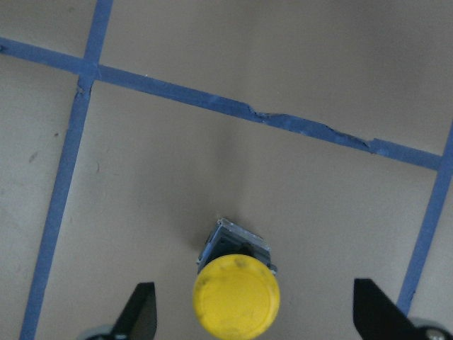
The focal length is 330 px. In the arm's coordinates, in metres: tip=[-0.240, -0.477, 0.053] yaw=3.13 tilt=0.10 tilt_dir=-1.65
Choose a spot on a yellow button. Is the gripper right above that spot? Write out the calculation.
Yellow button: pixel (236, 292)
Spot straight below the gripper: (252, 288)
Gap right in the picture ≈ -0.008 m
Gap up in the picture ≈ 0.006 m
Picture right, in the arm's axes = (cos(yaw), sin(yaw)) = (cos(3.13), sin(3.13)) = (-1.000, 0.012)
Picture up, in the arm's axes = (-sin(yaw), cos(yaw)) = (-0.012, -1.000)
Move = gap right × picture right + gap up × picture up = -0.008 × (-1.000, 0.012) + 0.006 × (-0.012, -1.000) = (0.008, -0.006) m
Goal = tip + move = (-0.240, -0.477) + (0.008, -0.006) = (-0.232, -0.483) m
Distance to move = √(0.008² + (-0.006)²) = 0.010 m
Lined up (within 0.02 m)? 0.010 < 0.02, so yes
